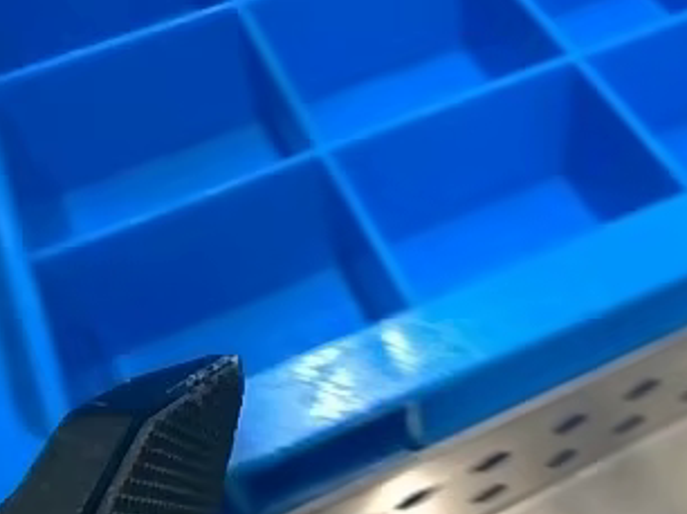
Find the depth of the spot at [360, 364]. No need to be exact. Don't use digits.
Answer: thirteen centimetres
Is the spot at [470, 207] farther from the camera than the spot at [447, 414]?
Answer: yep
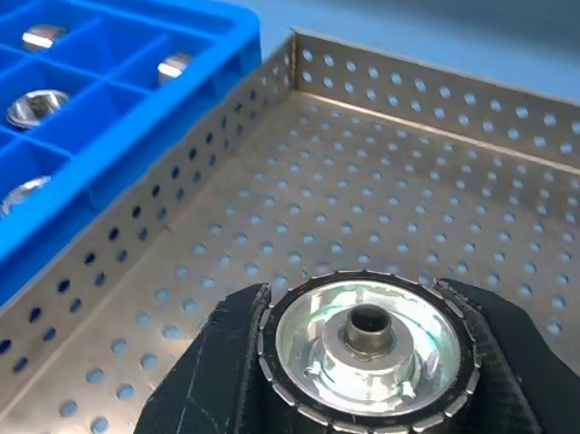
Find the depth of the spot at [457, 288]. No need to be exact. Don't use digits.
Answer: nine centimetres
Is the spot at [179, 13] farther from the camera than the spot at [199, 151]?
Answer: yep
